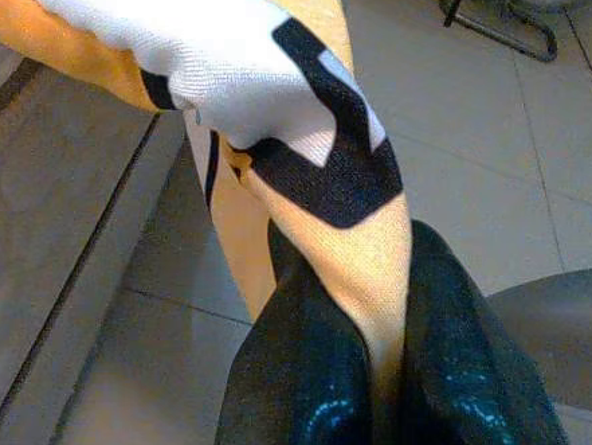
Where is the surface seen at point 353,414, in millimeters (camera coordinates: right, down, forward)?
(6, 20, 58)

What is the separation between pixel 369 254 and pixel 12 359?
0.379m

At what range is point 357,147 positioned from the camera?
0.223 feet

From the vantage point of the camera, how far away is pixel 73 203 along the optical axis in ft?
1.270

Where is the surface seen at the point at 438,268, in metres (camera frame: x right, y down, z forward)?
(0.018, 0.006, 0.071)

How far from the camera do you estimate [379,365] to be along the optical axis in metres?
0.066

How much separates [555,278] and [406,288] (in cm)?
35.4

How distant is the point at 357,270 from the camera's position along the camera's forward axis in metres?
0.066

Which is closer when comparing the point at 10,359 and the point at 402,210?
the point at 402,210

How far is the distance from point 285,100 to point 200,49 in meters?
0.013

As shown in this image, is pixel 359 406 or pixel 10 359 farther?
pixel 10 359

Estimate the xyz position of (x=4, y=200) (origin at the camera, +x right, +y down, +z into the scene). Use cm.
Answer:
(-15.3, -1.2, 29.2)

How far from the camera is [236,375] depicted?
0.212 feet

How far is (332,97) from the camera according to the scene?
67mm

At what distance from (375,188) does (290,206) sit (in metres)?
0.011

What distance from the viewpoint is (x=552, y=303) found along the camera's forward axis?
359 mm

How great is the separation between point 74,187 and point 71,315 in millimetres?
159

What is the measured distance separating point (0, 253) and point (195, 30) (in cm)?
27.8

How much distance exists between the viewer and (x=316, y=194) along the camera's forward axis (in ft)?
0.221

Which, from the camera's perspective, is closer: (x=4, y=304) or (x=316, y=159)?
(x=316, y=159)

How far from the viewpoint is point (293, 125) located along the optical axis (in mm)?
69
